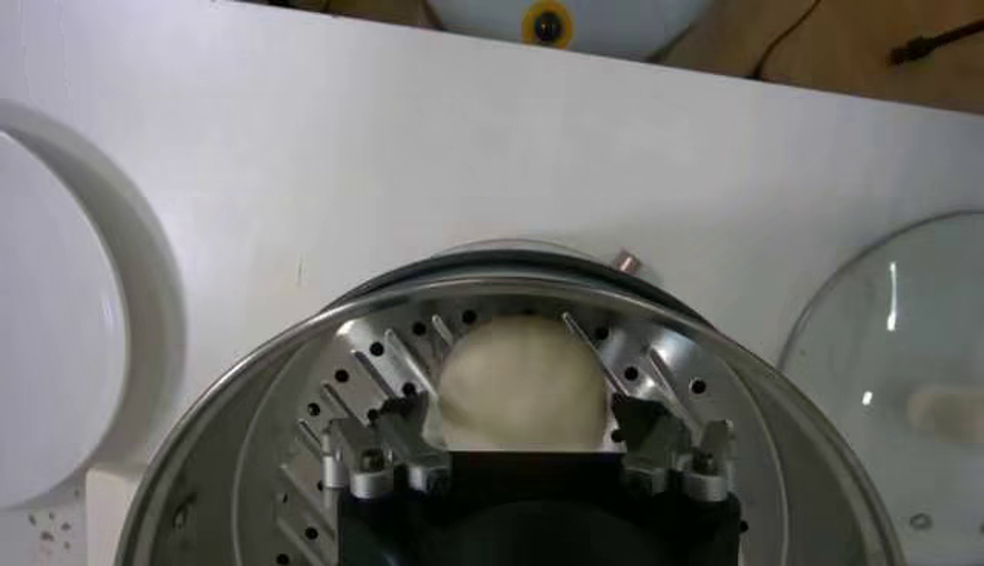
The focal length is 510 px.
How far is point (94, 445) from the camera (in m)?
0.39
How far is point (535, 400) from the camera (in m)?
0.20
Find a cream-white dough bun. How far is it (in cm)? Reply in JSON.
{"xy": [523, 382], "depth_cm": 20.6}
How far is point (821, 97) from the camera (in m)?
0.36
